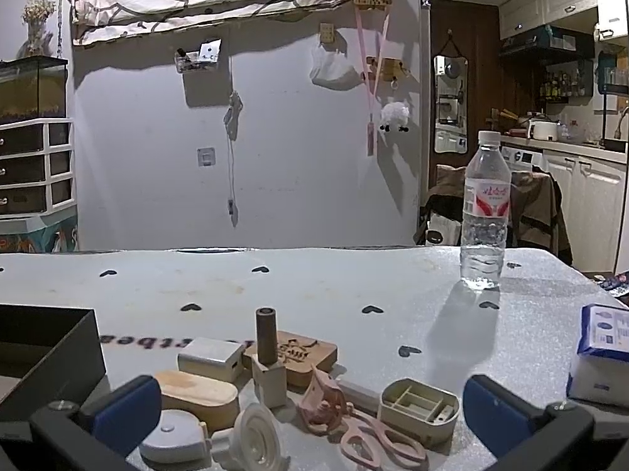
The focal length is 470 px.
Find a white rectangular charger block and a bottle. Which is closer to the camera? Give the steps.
White rectangular charger block: pixel (210, 358), depth ≈ 40.7 cm
Bottle: pixel (489, 177), depth ≈ 60.7 cm
Compare the depths: 40.7 < 60.7
Answer: white rectangular charger block
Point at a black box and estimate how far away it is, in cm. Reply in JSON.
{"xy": [24, 353], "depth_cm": 41.5}
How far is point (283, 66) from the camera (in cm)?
130.3
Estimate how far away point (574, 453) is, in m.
0.073
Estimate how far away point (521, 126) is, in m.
3.037
